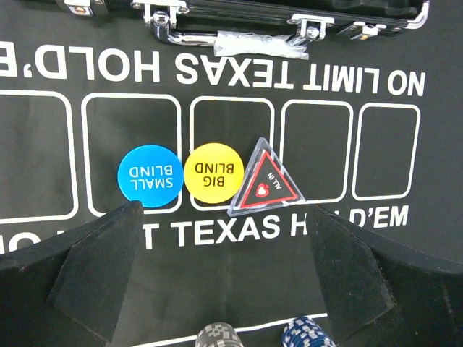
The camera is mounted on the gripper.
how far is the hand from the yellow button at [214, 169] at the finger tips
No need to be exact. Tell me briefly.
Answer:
Measured at the fingertips, my distance to the yellow button at [214, 169] is 0.09 meters.
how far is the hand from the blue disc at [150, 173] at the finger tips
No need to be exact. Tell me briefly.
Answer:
Measured at the fingertips, my distance to the blue disc at [150, 173] is 0.09 meters.
